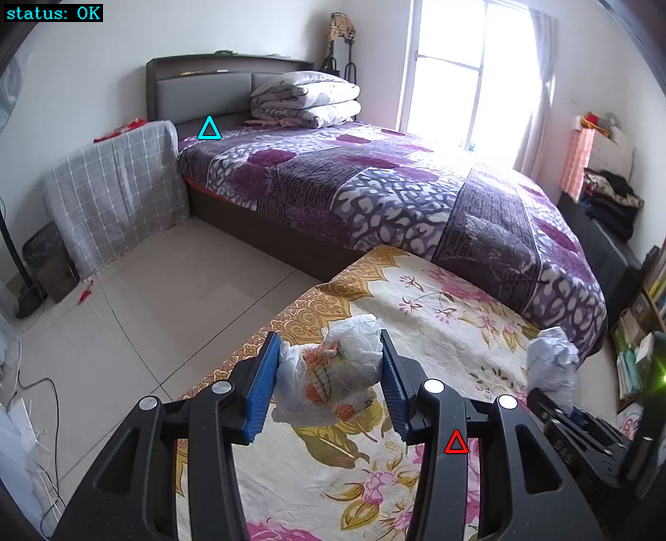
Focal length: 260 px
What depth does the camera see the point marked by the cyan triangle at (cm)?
130.3 centimetres
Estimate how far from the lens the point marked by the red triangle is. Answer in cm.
5.0 centimetres
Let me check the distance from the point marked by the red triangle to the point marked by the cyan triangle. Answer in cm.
176.9 centimetres
